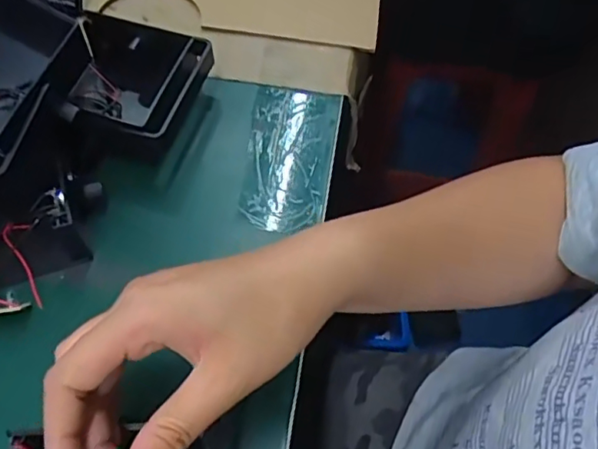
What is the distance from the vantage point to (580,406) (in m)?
0.24

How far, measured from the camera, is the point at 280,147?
1.242 feet

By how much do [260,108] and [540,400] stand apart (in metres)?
0.26

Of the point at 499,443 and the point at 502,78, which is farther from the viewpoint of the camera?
the point at 502,78

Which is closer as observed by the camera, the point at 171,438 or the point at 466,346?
the point at 171,438

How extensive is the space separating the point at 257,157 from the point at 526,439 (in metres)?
0.23

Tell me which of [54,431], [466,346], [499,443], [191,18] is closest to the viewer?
[54,431]

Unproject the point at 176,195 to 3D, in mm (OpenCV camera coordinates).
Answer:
(-81, -19, 367)

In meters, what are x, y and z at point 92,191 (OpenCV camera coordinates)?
(-0.126, -0.020, 0.337)

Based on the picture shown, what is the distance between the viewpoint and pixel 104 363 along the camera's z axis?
207mm

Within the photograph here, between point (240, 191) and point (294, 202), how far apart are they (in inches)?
1.44

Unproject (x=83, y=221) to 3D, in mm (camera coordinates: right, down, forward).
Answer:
(-132, -2, 339)

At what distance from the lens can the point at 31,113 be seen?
30.7 cm

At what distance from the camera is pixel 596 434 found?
0.745ft

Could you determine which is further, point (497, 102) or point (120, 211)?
point (497, 102)

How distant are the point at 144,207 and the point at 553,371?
25.3 cm

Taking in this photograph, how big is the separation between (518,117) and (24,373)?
3.364 feet

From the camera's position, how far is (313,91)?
0.40m

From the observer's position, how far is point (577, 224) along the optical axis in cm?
31.2

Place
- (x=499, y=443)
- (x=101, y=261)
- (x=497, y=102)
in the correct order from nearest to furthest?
(x=499, y=443) → (x=101, y=261) → (x=497, y=102)

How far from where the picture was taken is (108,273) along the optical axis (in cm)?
32.7

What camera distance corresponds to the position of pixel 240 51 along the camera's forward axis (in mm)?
413

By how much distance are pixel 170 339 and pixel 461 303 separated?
0.19m
